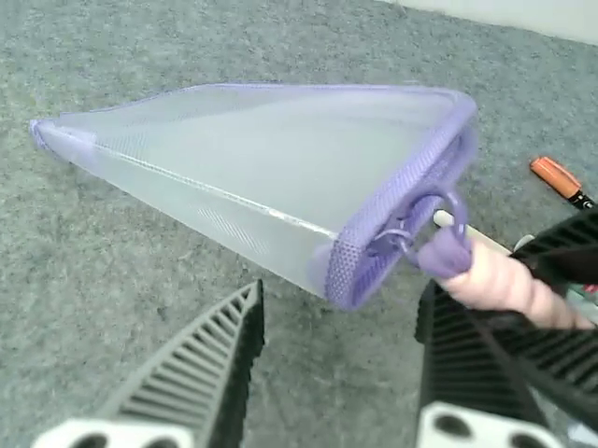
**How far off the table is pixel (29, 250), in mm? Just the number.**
0

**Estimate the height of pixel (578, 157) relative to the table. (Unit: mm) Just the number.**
0

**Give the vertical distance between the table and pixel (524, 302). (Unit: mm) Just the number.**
156

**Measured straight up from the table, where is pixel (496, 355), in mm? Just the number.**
168

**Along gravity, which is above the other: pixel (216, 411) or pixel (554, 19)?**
pixel (216, 411)

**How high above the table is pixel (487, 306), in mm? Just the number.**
152

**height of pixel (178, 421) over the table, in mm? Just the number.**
164

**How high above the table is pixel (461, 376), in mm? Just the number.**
169

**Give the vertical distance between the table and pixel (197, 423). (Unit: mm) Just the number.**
165

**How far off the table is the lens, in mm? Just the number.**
253

